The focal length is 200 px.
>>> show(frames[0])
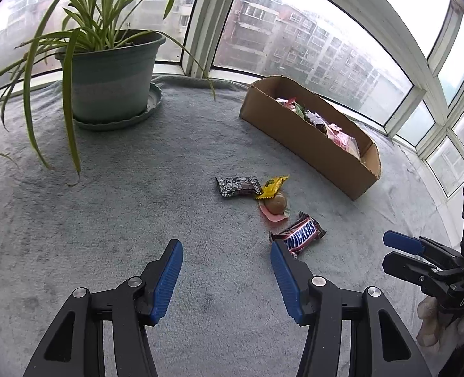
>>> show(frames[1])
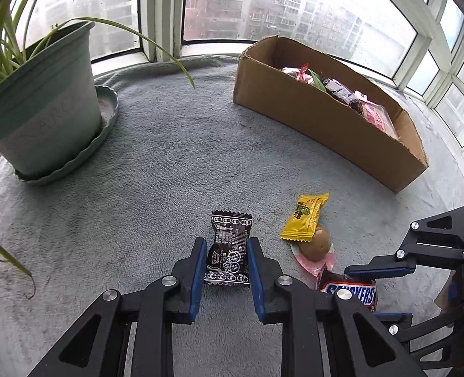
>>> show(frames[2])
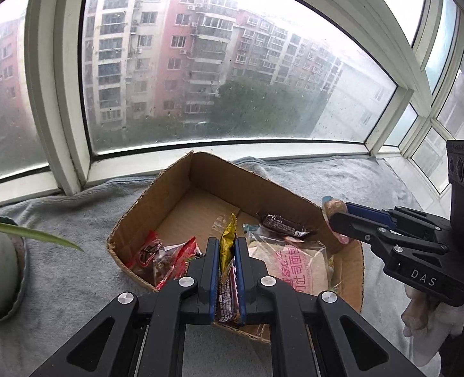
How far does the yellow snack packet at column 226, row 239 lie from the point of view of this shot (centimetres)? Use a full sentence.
As far as I can tell, the yellow snack packet at column 226, row 239 is 11.8 cm from the camera.
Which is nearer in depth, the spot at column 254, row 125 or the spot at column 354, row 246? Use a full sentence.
Measured from the camera, the closer of the spot at column 254, row 125 and the spot at column 354, row 246 is the spot at column 354, row 246.
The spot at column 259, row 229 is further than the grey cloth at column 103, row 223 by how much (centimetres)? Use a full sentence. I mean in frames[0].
The spot at column 259, row 229 is more remote from the camera than the grey cloth at column 103, row 223 by 5.0 cm.
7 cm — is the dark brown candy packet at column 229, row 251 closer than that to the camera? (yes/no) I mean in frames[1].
no
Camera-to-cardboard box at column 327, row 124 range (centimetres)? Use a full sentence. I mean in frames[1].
The cardboard box at column 327, row 124 appears at a camera distance of 18.0 cm.
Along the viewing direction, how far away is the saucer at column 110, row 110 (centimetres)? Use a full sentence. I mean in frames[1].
The saucer at column 110, row 110 is at a depth of 18.1 cm.
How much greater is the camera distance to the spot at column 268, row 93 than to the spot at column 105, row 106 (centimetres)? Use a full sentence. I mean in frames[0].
From the viewpoint, the spot at column 268, row 93 is farther than the spot at column 105, row 106 by approximately 18.1 cm.
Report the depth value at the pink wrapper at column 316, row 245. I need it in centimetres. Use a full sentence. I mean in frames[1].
The distance between the lens and the pink wrapper at column 316, row 245 is 12.8 cm.
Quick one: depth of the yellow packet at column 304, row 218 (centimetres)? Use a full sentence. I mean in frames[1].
Seen from the camera, the yellow packet at column 304, row 218 lies at a depth of 13.9 cm.
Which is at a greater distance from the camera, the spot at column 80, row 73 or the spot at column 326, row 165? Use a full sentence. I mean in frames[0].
Between the spot at column 80, row 73 and the spot at column 326, row 165, the greater distance from the camera belongs to the spot at column 326, row 165.
